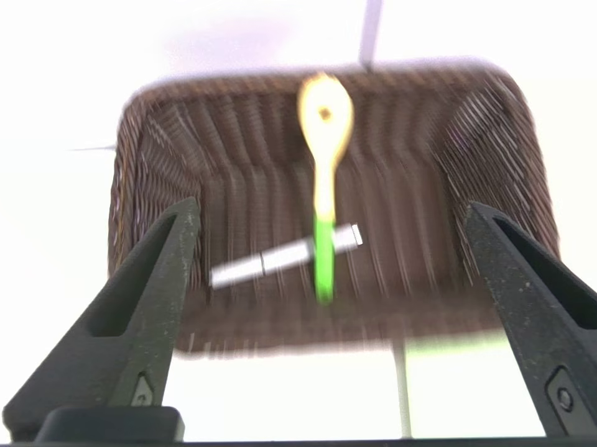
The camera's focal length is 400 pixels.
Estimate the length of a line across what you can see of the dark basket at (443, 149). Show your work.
True size ~ 30.3 cm
Edge pixels: (109, 223), (548, 191)
Apparent size = sqrt((548 - 109)**2 + (223 - 191)**2) = 440 px
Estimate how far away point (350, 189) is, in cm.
37.7
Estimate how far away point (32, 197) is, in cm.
40.5
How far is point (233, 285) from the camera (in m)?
0.358
